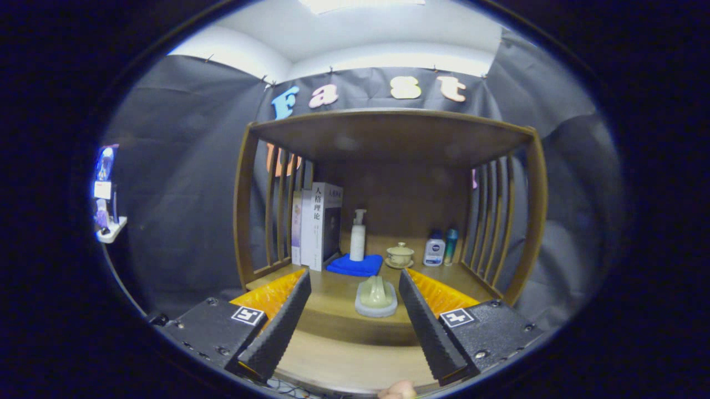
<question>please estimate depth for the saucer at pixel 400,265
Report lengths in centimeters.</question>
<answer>approximately 47.4 cm</answer>
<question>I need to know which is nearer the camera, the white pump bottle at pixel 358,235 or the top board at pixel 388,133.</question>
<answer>the top board</answer>
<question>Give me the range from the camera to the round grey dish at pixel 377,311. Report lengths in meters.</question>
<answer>approximately 0.238 m</answer>
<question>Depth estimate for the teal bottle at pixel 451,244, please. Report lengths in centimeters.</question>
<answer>approximately 49.3 cm</answer>
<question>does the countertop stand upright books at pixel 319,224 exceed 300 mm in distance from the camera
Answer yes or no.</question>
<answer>yes</answer>
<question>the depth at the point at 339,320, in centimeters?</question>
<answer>approximately 22.9 cm</answer>
